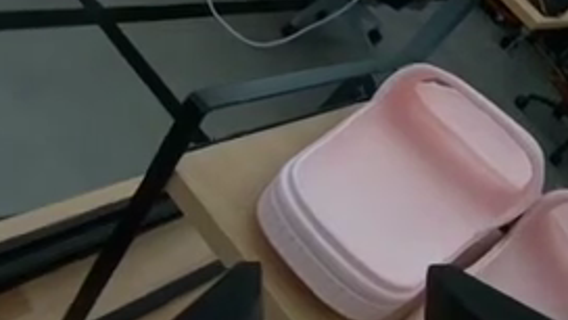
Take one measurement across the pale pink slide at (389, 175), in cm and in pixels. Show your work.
Real span ≈ 8.9 cm
Opposite edges: (344, 121), (458, 259)
Apparent span = √((458 − 344)² + (259 − 121)²) = 179 px
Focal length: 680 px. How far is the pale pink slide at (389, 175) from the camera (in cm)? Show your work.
Depth = focal length × real span ÷ apparent span = 680 × 8.9 ÷ 179 = 33.8 cm
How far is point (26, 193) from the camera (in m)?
1.573
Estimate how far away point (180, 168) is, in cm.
28.7
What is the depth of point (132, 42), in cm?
220.8
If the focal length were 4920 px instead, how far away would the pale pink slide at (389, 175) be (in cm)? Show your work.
Depth = focal length × real span ÷ apparent span = 4920 × 8.9 ÷ 179 = 244.6 cm
